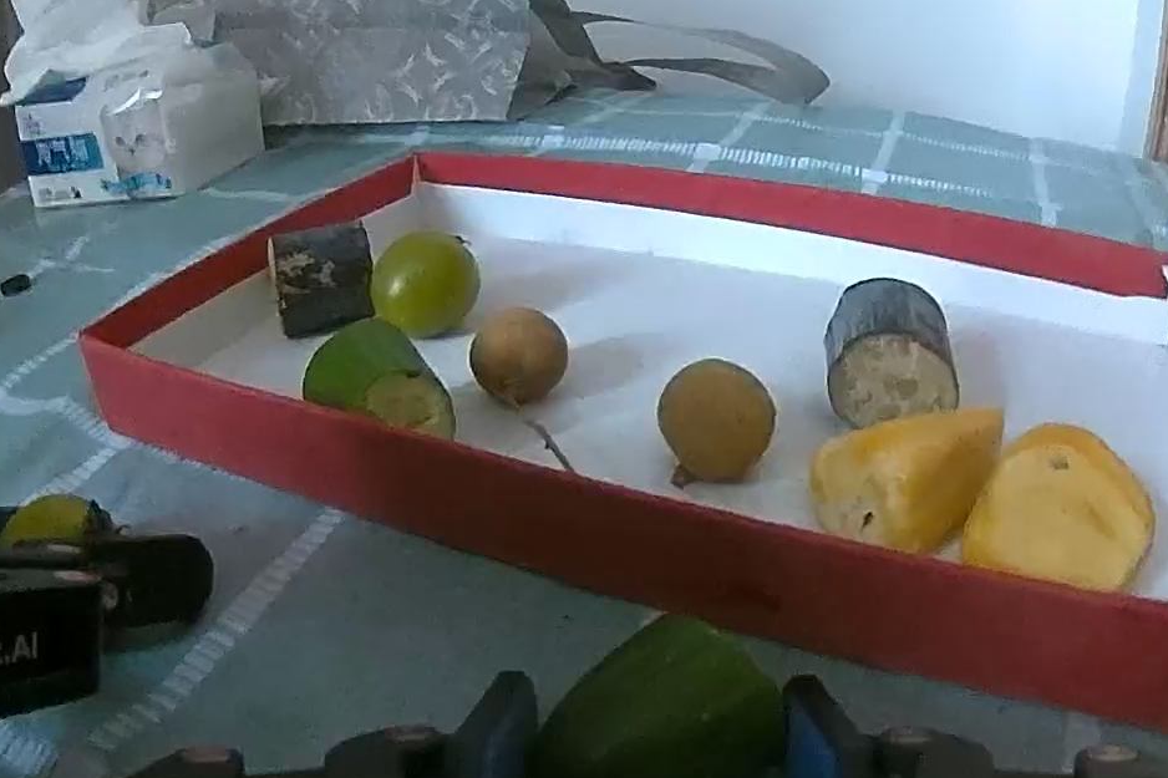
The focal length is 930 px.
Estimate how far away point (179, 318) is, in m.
0.28
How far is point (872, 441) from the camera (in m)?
0.20
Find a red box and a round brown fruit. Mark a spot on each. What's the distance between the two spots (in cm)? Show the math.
Red box: at (1136, 659), depth ≈ 15.6 cm
Round brown fruit: at (715, 412), depth ≈ 22.6 cm
Offset in the image plane ≈ 9.1 cm
Depth offset = 22.6 - 15.6 = 7.0 cm
Total distance = √(offset in the image plane² + depth offset²) = √(9.1² + 7.0²) = 11.5 cm
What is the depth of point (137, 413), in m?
0.24
